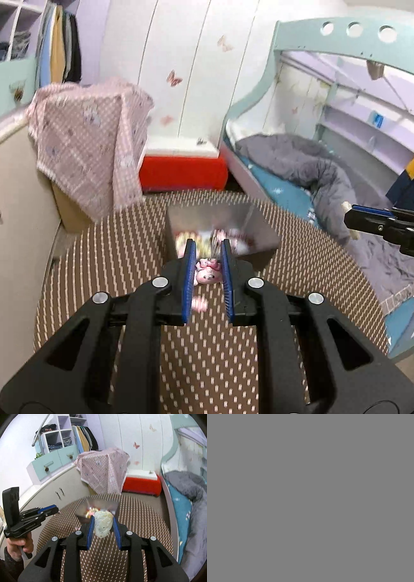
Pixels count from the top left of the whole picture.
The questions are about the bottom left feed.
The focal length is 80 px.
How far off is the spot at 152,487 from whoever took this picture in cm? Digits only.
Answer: 117.6
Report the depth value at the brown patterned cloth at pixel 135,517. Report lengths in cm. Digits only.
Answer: 28.8
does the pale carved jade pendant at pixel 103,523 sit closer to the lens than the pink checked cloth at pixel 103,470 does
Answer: yes
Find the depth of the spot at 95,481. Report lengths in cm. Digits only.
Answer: 109.9
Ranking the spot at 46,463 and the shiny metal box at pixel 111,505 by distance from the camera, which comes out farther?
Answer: spot at 46,463
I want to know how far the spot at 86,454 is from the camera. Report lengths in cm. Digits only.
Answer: 102.8
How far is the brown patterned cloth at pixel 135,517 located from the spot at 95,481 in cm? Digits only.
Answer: 89.8
